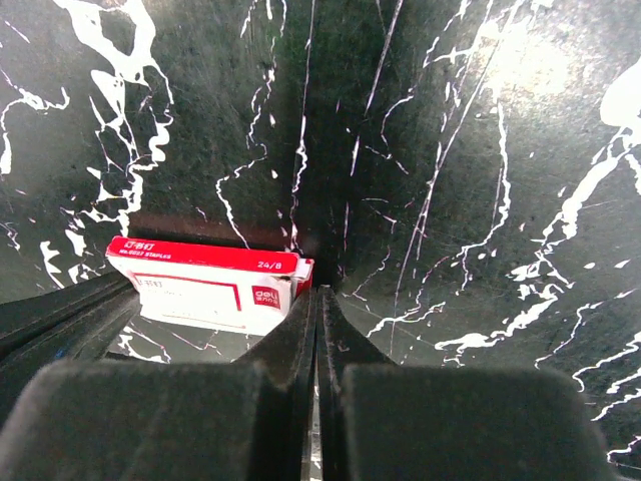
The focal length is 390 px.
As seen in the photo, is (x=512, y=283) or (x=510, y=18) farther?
(x=512, y=283)

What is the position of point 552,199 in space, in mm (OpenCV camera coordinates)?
(63, -12, 106)

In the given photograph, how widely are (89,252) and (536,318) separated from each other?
173mm

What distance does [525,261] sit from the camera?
0.400ft

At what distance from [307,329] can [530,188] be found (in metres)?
0.070

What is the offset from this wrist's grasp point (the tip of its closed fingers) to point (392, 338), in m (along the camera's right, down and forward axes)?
(0.031, 0.019, 0.013)

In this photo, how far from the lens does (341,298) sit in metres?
0.150

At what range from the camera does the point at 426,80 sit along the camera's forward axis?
0.298 ft

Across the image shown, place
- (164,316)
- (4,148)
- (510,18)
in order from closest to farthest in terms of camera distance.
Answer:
(510,18) → (4,148) → (164,316)

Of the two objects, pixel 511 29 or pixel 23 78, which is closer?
pixel 511 29

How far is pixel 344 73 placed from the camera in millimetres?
93

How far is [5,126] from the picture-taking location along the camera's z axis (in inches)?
4.80

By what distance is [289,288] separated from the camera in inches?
5.21

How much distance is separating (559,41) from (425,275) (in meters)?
0.076

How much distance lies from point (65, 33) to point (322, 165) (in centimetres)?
7.3

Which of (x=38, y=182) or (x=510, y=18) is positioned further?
(x=38, y=182)

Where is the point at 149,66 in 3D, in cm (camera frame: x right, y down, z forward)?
(-4.4, -4.6, 10.0)

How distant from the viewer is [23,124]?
4.73 inches

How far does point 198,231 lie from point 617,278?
137mm

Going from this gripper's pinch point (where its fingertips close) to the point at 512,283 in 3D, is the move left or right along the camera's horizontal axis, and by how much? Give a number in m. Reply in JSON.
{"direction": "right", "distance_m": 0.065}

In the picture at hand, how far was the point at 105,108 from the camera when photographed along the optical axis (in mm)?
111

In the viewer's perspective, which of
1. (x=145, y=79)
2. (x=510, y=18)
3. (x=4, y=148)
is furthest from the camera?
(x=4, y=148)

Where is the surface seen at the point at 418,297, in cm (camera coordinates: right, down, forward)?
(3.5, 1.9, 14.2)

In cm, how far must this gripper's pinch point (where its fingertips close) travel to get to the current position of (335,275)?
1.3

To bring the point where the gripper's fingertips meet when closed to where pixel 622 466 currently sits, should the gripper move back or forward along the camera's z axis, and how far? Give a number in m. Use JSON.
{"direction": "forward", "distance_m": 0.055}

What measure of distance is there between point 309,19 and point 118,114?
6.2cm

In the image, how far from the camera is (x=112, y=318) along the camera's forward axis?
0.137 m
